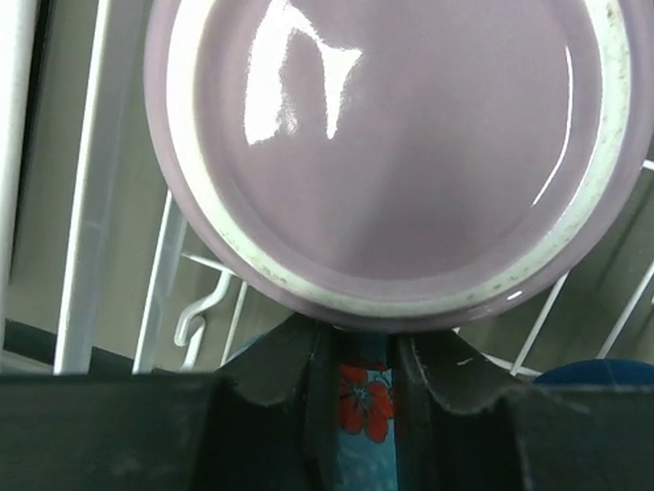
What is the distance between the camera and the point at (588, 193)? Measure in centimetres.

I'd say 8.5 centimetres.

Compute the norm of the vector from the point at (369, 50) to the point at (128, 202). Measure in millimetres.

That's roughly 184 millimetres.

